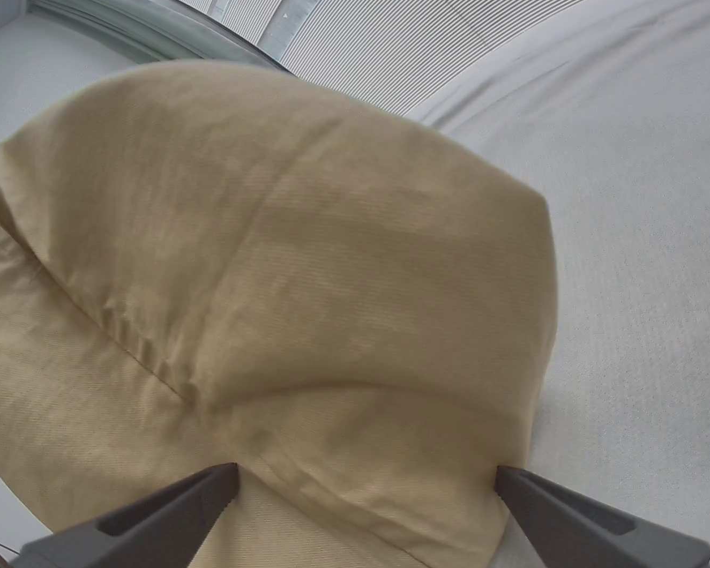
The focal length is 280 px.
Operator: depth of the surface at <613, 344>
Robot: 84 mm
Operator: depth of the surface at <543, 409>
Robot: 92 mm
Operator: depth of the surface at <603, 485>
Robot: 56 mm
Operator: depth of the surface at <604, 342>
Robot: 88 mm
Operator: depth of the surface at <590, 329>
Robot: 96 mm
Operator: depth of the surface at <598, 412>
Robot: 74 mm
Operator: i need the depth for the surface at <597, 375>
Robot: 83 mm
